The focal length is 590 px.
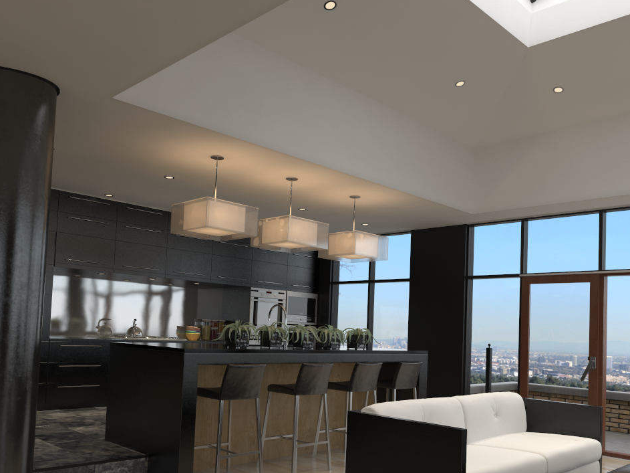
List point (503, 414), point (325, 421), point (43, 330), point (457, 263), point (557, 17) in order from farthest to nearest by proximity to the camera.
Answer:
point (457, 263)
point (43, 330)
point (557, 17)
point (325, 421)
point (503, 414)

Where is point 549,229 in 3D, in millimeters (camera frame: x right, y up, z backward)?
(2835, 83, -7217)

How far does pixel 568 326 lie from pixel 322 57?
4125 mm

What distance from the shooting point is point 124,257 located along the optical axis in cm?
731

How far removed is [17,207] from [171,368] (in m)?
1.55

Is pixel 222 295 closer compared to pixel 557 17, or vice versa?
pixel 557 17

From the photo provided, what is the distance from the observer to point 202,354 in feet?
14.2

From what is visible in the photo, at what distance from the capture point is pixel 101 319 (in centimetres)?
772

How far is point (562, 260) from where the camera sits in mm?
7039

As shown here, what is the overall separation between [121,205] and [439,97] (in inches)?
156

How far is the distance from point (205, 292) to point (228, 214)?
4158 mm

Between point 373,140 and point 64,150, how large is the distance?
2889 millimetres

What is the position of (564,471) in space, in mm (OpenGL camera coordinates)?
(1687, -1577, -3853)

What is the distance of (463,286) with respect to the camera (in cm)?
780

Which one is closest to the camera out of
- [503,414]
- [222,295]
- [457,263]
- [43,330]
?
[503,414]

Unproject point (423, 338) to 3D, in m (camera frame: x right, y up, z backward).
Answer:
(1.51, -1.41, -8.12)

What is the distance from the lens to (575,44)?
218 inches

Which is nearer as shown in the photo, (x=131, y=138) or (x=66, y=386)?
(x=131, y=138)

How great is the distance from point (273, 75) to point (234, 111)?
57cm

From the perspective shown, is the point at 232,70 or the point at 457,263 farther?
the point at 457,263

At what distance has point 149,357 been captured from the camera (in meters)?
4.56

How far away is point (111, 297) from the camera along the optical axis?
25.8 feet

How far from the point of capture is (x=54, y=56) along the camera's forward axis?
3478 mm
